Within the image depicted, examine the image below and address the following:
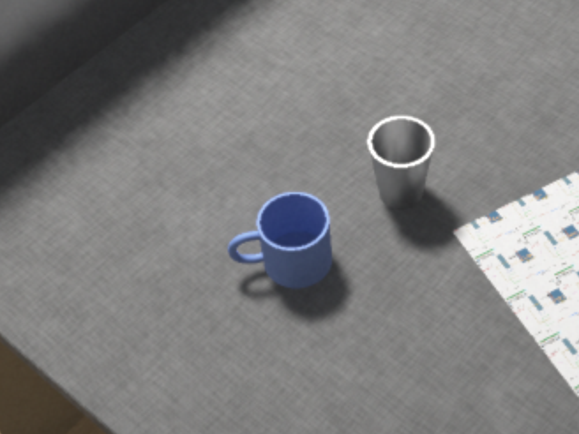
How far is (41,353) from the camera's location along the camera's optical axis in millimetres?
1253

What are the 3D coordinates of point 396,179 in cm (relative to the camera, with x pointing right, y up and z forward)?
(12.0, 4.3, 127.4)

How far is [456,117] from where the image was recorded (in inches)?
55.54

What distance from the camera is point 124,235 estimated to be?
1341mm

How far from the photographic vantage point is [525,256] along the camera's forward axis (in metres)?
1.279

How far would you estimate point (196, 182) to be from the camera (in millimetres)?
1380

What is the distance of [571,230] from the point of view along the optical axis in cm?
129.6

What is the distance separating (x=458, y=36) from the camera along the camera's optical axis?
4.899 feet

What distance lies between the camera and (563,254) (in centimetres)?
127.7

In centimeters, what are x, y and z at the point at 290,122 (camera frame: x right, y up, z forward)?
(0.1, 11.8, 142.6)

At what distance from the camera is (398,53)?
1.482 meters
